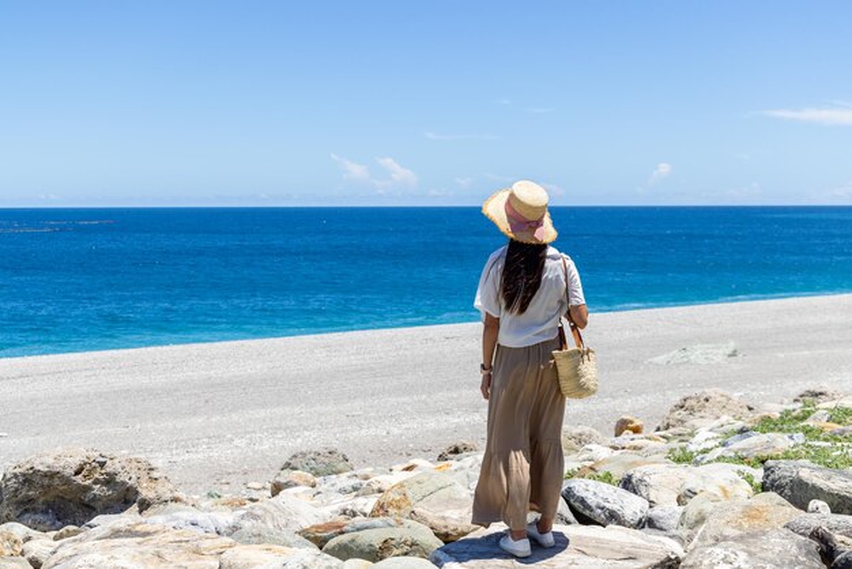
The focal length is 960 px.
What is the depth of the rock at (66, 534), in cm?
857.8
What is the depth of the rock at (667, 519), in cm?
707.8
